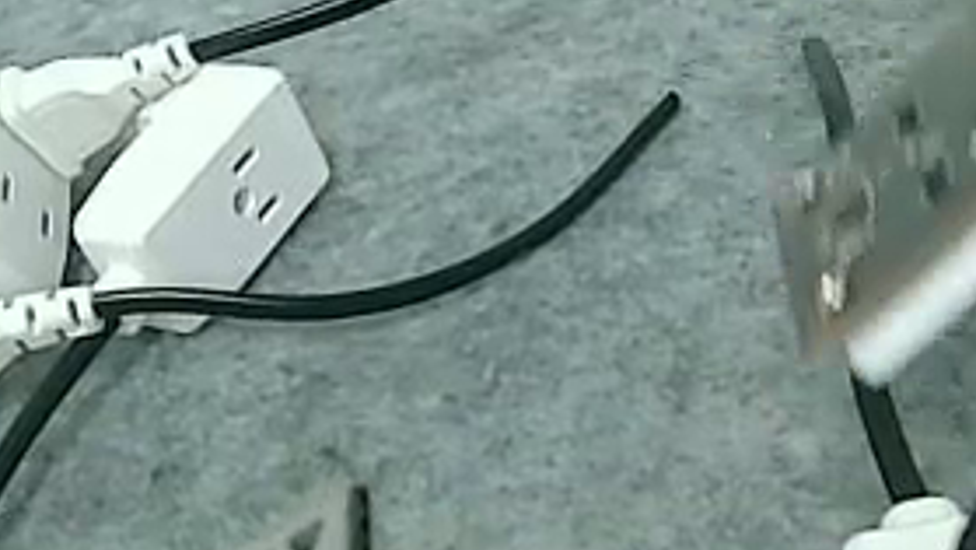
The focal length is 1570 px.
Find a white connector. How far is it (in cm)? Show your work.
Pixel: (204, 194)
Endpoints: (126, 284), (285, 85)
Size in the image = sqrt((285 - 126)^2 + (284 - 85)^2) = 255 px
Real size ≈ 5.0 cm
Distance from the camera = focal length * real size / size in the image = 1570 * 5.0 / 255 = 30.8 cm
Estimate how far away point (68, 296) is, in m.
0.275
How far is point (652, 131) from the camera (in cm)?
31.4
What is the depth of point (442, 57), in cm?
35.0
